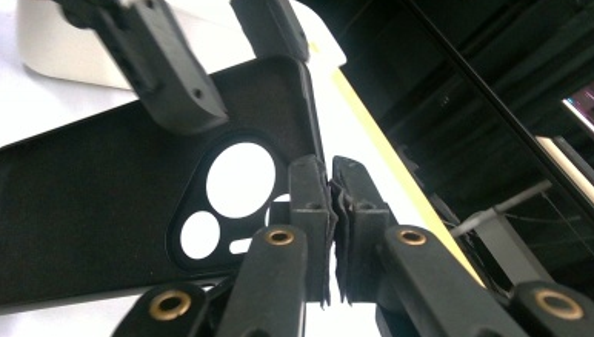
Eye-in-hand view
**How much distance separates the camera from the case near 85,202? Answer in mm. Return JSON.**
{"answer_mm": 120}

**Can you tell how far the spot at pixel 545,200 is from the camera? Answer in mm. Return JSON.**
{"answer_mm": 1530}

**does the spot at pixel 125,185 exceed 300 mm in distance from the camera
Return JSON.**
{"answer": false}

**What's the range from the camera to the spot at pixel 110,180? Answer in mm. Return JSON.**
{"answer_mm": 118}

